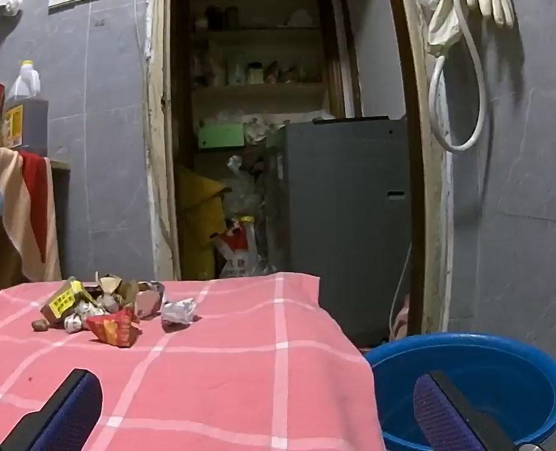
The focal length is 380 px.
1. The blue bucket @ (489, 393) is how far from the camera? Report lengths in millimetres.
422mm or so.
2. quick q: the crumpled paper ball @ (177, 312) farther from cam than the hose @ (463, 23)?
nope
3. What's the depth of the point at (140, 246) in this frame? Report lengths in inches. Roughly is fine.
Around 34in.
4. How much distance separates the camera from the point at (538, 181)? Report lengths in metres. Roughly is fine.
It's about 0.68m away.
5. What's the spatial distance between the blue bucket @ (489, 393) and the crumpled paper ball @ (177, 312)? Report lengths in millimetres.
That's roughly 428mm.
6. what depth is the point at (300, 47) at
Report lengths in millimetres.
About 2111mm.
